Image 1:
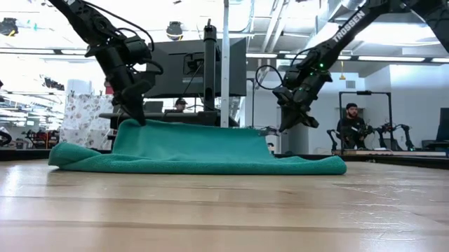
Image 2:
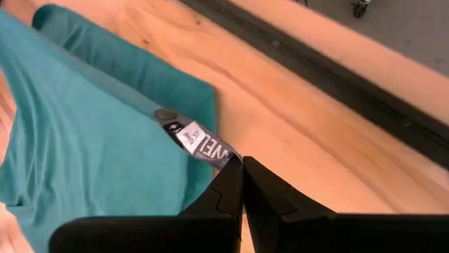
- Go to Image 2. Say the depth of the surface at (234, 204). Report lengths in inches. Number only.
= 2.4
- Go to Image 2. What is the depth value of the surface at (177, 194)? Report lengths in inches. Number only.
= 8.8
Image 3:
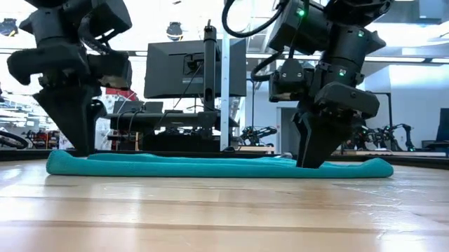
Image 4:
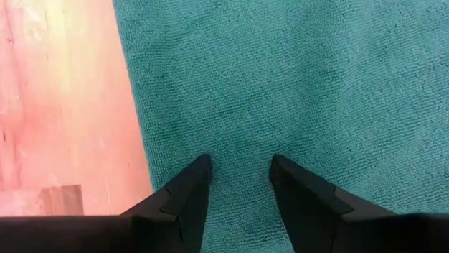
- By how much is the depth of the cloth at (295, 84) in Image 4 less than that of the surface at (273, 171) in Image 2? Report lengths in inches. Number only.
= 3.2
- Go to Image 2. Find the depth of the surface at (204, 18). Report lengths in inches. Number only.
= 8.6
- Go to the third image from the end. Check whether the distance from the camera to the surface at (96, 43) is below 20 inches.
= Yes.
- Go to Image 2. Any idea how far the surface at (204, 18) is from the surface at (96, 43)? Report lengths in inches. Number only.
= 6.7
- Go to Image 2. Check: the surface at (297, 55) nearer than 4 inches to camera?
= No.
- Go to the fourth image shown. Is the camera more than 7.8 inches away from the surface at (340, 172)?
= No.
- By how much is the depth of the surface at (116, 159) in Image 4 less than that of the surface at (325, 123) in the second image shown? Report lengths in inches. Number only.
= 2.5
